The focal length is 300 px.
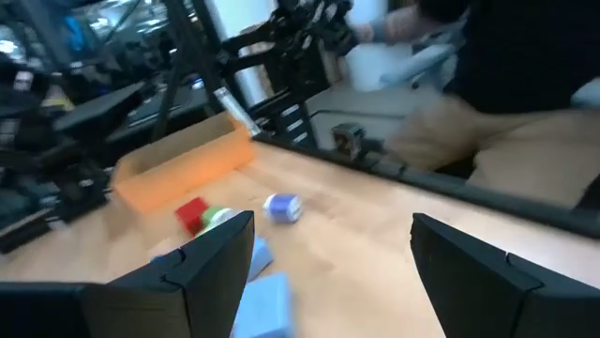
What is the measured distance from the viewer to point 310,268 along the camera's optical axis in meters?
0.304

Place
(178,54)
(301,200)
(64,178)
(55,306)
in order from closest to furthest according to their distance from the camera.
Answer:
(55,306)
(301,200)
(64,178)
(178,54)

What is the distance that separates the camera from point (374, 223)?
32.9cm

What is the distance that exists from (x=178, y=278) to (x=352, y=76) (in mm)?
3820

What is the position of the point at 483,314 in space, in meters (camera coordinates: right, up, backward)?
(0.042, -0.033, -0.069)

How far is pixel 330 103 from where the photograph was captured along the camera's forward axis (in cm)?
347.7

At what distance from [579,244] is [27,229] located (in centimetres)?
84.9

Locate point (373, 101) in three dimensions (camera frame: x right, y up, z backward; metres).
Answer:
(0.721, 0.715, -3.089)

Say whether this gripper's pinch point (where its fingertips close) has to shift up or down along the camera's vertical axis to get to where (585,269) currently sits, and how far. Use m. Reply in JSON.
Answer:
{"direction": "down", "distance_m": 0.052}

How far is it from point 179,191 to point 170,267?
522 mm

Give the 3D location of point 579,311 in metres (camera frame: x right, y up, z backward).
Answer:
(0.044, -0.022, -0.048)

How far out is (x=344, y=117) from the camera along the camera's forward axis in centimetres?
295.8

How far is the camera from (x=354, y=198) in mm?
379

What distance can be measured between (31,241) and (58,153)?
18.3cm

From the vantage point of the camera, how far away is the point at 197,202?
44.1 cm

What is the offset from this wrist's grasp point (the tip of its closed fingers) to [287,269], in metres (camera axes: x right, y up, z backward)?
(-0.026, -0.081, -0.202)

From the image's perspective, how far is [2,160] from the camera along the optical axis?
1.392ft

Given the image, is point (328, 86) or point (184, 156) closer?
point (184, 156)

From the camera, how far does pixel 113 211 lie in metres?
0.584

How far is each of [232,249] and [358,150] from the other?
357mm

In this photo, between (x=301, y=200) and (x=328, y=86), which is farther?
(x=328, y=86)

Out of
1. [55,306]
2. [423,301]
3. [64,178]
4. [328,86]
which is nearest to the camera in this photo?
[55,306]

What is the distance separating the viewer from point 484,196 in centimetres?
30.9

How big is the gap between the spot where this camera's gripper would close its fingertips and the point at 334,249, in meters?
0.216

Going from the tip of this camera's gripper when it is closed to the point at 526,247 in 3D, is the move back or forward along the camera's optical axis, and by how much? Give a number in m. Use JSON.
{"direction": "forward", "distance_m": 0.139}

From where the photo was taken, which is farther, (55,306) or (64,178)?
(64,178)

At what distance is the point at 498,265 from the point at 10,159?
58.8 centimetres
